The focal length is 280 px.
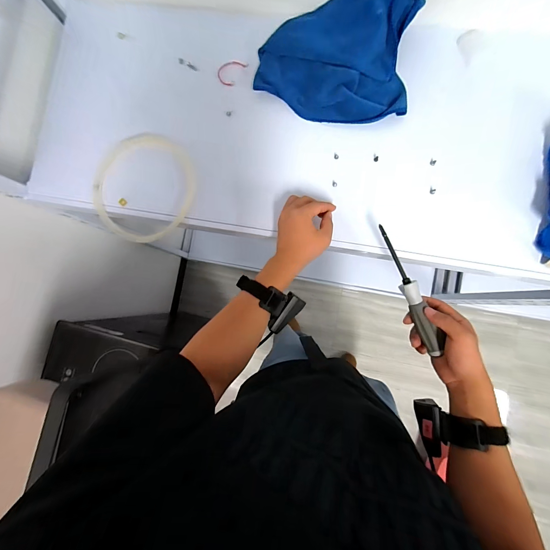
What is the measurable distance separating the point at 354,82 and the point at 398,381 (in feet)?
4.093

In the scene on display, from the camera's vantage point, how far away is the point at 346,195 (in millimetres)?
480

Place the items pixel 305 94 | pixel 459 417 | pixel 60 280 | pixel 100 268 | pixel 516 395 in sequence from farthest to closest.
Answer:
pixel 516 395
pixel 100 268
pixel 60 280
pixel 305 94
pixel 459 417

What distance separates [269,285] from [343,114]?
316mm

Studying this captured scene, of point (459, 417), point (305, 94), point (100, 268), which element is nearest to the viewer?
point (459, 417)

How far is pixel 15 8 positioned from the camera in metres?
0.513

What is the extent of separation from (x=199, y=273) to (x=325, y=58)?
3.681 ft

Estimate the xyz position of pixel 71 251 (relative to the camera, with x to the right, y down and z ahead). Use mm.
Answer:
(-507, -56, 709)

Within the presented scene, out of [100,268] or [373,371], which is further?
[373,371]

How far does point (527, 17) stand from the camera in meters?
0.471

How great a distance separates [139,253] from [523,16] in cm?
104.7

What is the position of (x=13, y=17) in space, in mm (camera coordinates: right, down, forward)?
(-461, -454, 512)

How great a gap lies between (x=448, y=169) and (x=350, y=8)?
0.288 m

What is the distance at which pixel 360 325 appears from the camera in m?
1.326

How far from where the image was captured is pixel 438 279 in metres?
1.192

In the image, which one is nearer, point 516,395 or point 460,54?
point 460,54

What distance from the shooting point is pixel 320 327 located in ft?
4.439

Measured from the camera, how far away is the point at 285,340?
80.5cm

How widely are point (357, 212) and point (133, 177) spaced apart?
42.8cm

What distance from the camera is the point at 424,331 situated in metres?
0.411

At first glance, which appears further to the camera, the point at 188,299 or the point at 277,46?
the point at 188,299

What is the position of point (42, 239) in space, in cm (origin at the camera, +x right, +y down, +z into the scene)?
(-52.2, -7.8, 64.0)

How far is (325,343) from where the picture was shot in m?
1.337
